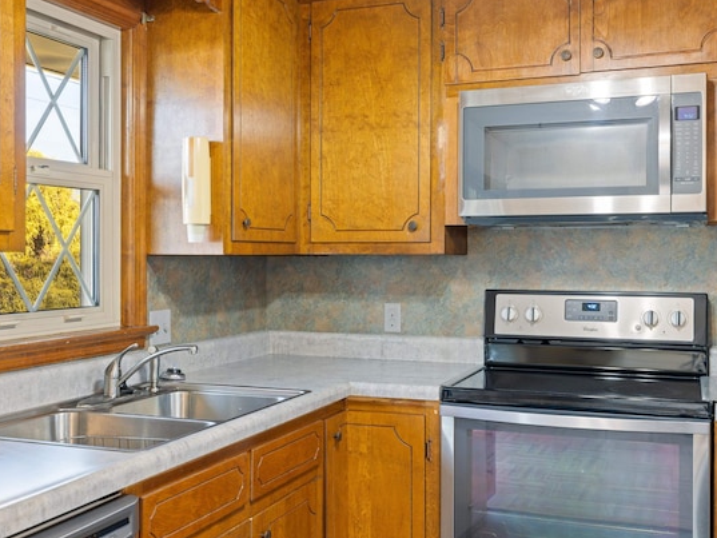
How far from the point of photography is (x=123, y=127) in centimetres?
252

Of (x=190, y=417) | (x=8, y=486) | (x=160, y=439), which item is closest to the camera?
(x=8, y=486)

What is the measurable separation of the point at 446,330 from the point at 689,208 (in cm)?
102

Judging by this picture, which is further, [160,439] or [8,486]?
[160,439]

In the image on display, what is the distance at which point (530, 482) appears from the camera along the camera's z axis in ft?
7.80

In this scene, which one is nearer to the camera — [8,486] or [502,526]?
[8,486]

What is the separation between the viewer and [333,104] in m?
2.87

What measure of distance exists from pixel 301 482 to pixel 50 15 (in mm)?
1477

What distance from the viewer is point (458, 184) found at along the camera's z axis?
2.70m

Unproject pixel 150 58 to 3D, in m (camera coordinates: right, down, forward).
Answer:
(-0.65, -0.66, 2.55)

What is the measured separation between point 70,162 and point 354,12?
1121 mm

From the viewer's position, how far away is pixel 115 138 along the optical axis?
250 cm

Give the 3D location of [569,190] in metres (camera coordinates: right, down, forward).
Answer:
(0.66, -0.25, 2.52)

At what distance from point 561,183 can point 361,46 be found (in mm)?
864

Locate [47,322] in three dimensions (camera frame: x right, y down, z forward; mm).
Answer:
(-872, 150, 2283)

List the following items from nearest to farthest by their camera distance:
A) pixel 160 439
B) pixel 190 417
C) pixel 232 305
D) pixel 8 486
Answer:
pixel 8 486 → pixel 160 439 → pixel 190 417 → pixel 232 305

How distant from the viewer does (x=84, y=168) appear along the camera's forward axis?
94.7 inches

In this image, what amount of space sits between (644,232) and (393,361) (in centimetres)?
101

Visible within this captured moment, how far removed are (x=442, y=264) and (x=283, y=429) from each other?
3.64ft

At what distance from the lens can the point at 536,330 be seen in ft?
9.40

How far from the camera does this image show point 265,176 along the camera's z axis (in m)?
2.68

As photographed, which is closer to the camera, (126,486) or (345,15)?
(126,486)

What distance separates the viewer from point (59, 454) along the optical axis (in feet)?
5.33
